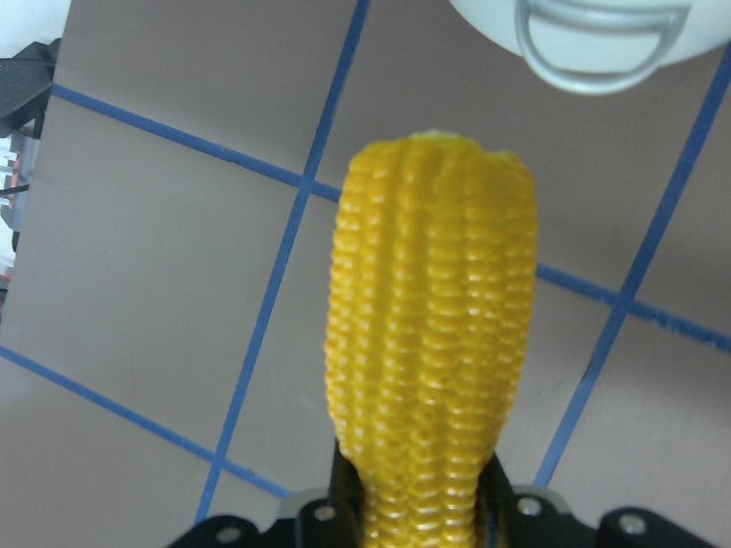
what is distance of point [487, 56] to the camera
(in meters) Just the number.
0.355
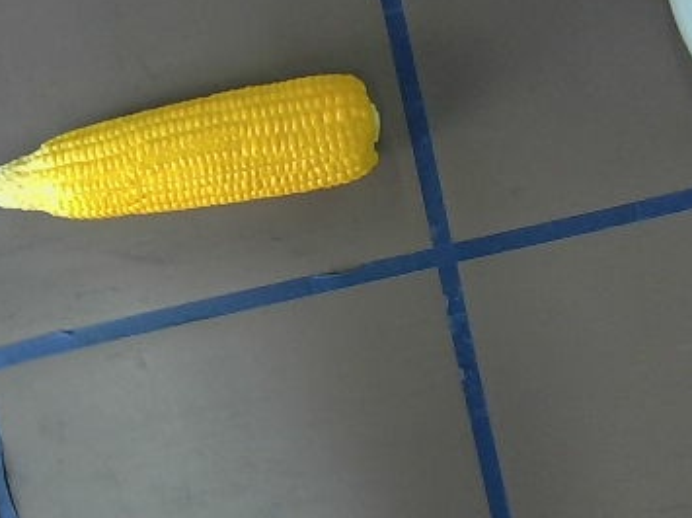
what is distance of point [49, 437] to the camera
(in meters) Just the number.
0.438
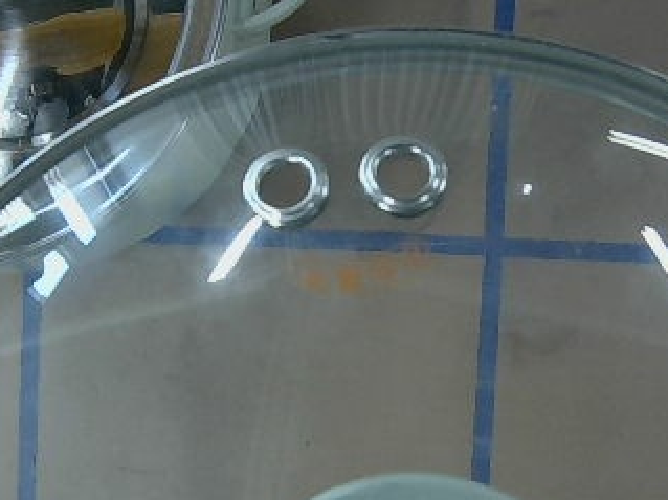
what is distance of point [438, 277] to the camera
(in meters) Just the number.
0.486
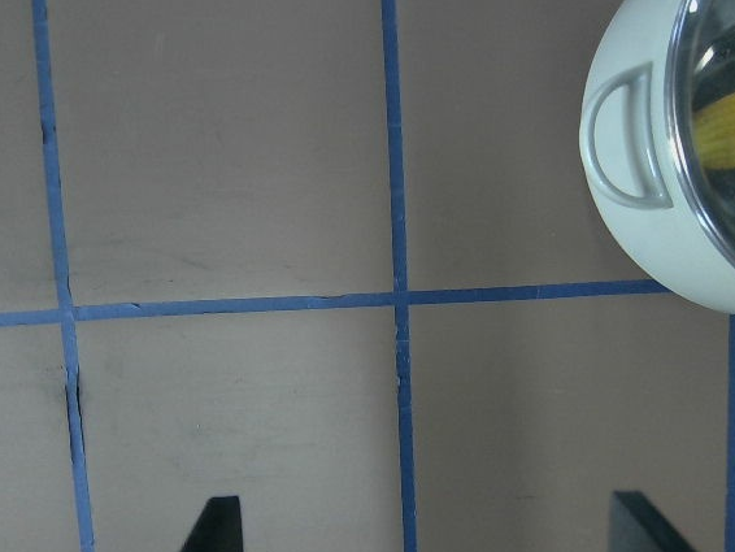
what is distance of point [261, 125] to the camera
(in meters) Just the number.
0.419
